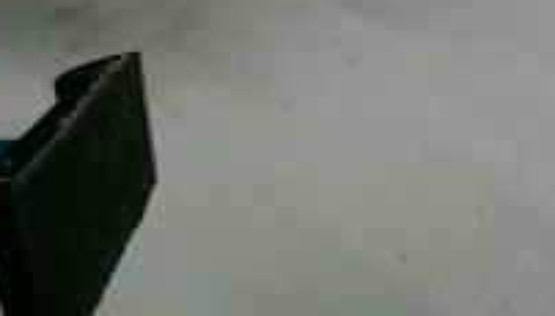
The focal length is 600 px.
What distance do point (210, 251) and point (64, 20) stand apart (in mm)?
159

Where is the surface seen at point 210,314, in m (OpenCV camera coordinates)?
(-0.018, 0.043, 0.172)

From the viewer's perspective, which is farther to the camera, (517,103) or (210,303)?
(517,103)

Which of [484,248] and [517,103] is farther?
[517,103]

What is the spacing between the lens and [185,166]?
8.29 inches

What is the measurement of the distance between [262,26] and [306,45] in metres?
0.025

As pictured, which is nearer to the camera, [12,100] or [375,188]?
[375,188]

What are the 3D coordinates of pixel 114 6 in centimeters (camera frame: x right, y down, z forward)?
(-7.7, -7.2, 28.6)

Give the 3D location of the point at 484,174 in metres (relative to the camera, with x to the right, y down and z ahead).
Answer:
(0.065, 0.005, 0.183)

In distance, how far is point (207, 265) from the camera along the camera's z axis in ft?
0.601

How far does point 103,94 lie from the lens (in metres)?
0.090

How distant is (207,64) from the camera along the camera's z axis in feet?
0.803

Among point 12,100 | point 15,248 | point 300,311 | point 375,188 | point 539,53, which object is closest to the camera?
point 15,248

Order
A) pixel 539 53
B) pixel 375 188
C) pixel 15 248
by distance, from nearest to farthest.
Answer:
1. pixel 15 248
2. pixel 375 188
3. pixel 539 53

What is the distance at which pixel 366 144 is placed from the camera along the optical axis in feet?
0.658

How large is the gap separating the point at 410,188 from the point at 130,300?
9.0 centimetres

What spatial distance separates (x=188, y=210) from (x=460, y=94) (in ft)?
0.332

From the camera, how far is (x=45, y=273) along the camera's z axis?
75 mm

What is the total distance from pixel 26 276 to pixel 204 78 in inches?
6.79

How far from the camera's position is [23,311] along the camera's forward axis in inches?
2.91

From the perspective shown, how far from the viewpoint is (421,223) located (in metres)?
0.177

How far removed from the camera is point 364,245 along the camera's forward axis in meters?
0.176

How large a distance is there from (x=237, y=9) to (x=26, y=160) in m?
0.204
